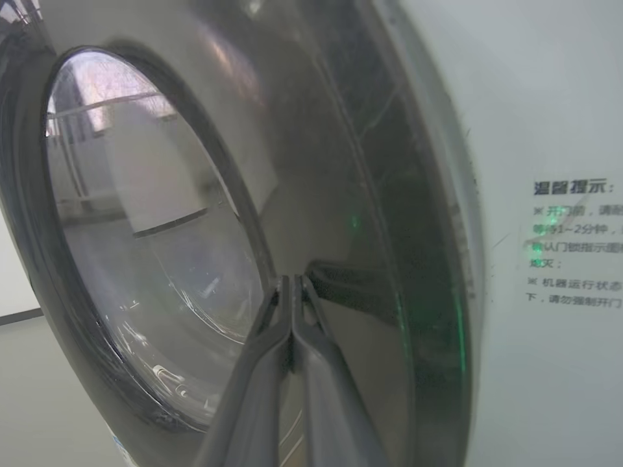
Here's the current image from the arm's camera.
- range to the spot at pixel (535, 361) (metres): 0.11
- the spot at pixel (453, 32) range from camera (metres): 0.09
- the spot at pixel (594, 173) distance from the spot at pixel (575, 292) (metres): 0.03
- the spot at pixel (576, 241) camera distance (metres): 0.09
- straight-line distance the spot at pixel (453, 32) to the spot at pixel (576, 241) (metres): 0.07
- camera depth of the spot at pixel (594, 173) (metres): 0.08
